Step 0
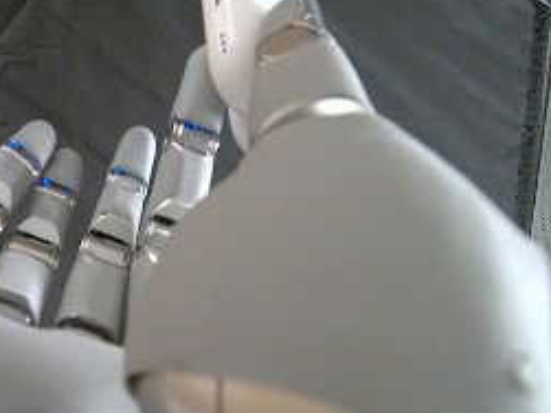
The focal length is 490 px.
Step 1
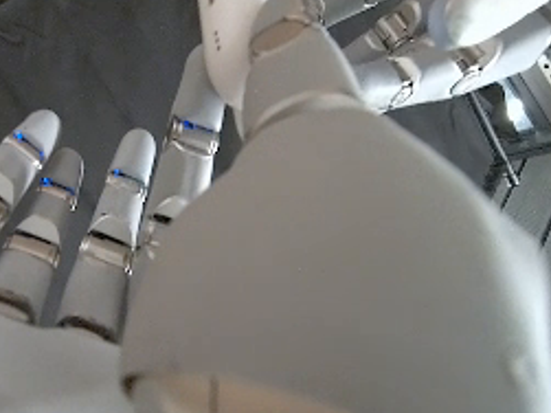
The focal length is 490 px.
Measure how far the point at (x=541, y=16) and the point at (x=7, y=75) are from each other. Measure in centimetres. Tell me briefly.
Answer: Looks like 44.9 centimetres.
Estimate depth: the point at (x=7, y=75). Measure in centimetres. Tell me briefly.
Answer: I'd estimate 46.9 centimetres.
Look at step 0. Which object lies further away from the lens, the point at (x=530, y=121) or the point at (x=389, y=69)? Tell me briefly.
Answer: The point at (x=530, y=121) is further away.
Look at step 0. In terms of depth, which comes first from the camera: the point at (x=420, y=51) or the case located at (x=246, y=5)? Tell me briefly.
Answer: I'd say the case located at (x=246, y=5).
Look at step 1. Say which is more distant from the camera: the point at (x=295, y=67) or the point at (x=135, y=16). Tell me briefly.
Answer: The point at (x=135, y=16) is the farther one.
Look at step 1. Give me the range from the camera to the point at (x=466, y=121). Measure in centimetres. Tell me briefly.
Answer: Its depth is about 112.6 centimetres.
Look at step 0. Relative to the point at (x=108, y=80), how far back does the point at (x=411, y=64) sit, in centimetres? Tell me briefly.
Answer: By about 32.1 centimetres.
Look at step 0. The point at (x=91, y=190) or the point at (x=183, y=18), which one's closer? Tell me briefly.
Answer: The point at (x=91, y=190) is nearer the lens.
